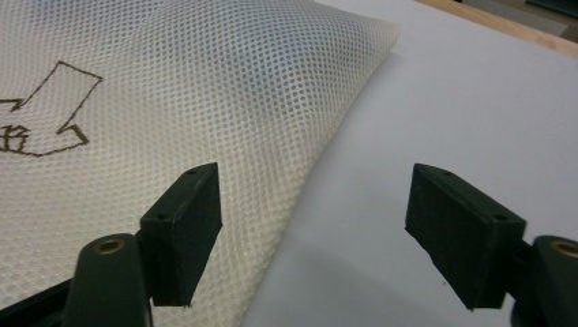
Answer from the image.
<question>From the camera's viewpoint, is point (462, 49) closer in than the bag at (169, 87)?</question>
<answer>no</answer>
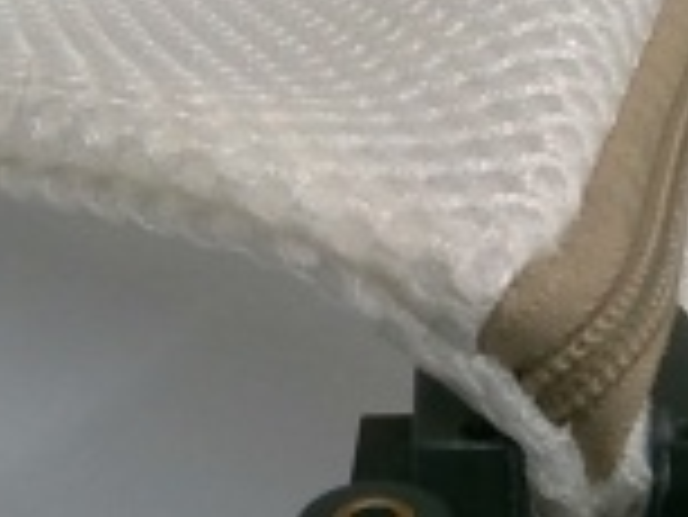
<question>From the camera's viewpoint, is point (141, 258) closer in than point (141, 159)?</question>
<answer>no</answer>
